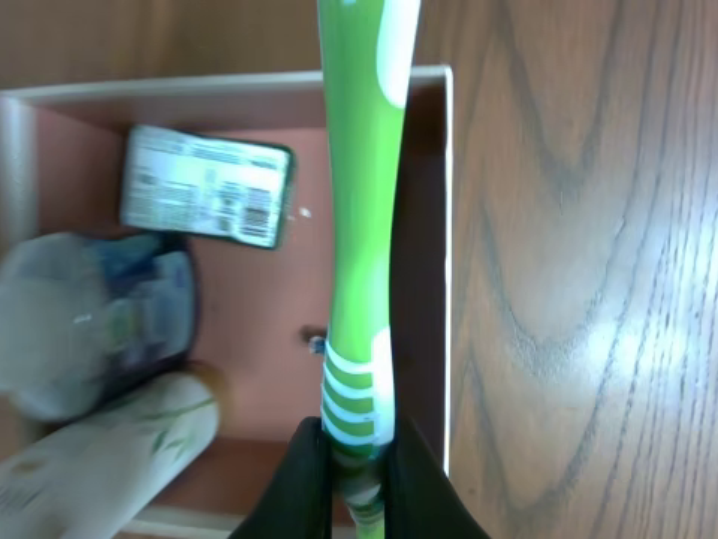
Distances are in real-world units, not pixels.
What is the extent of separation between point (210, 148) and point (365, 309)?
0.706 ft

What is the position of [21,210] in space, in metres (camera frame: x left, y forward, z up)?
(0.149, 0.210, 0.026)

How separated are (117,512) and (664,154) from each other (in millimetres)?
301

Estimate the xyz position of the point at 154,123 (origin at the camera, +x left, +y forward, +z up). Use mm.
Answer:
(108, 253, 77)

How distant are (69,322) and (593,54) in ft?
0.92

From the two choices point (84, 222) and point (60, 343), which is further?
point (84, 222)

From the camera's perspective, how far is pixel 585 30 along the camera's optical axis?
0.26 m

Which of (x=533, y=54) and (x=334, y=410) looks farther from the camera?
(x=533, y=54)

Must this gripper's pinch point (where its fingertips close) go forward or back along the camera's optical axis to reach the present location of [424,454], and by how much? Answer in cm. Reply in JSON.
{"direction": "back", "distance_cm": 2.0}

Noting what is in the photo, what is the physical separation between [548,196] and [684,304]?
91mm

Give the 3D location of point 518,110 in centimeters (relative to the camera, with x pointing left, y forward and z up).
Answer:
(-8.6, 26.4, 8.6)

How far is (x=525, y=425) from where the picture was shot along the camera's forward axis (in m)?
0.27

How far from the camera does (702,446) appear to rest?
0.865 ft

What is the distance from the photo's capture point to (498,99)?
0.27 metres

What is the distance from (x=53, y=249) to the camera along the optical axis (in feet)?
0.64

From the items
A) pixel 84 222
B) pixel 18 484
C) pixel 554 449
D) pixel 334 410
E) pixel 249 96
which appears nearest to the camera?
pixel 334 410

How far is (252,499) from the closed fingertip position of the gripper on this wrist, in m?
0.16

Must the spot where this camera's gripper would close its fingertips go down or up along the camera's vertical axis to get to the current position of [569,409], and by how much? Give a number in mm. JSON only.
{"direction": "down", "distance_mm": 44}

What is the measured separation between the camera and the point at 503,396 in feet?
0.90

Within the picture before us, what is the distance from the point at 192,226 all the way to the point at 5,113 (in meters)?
0.10

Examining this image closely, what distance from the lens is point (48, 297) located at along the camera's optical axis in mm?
181

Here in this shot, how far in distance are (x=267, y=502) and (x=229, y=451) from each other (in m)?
0.24

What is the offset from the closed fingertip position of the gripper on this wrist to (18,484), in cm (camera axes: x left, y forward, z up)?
(11.4, 6.8, -4.0)

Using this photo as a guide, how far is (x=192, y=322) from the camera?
27.9cm

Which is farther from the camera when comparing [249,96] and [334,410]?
[249,96]

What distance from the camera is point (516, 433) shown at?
0.28m

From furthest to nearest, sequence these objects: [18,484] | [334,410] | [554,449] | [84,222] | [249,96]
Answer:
1. [554,449]
2. [84,222]
3. [249,96]
4. [18,484]
5. [334,410]
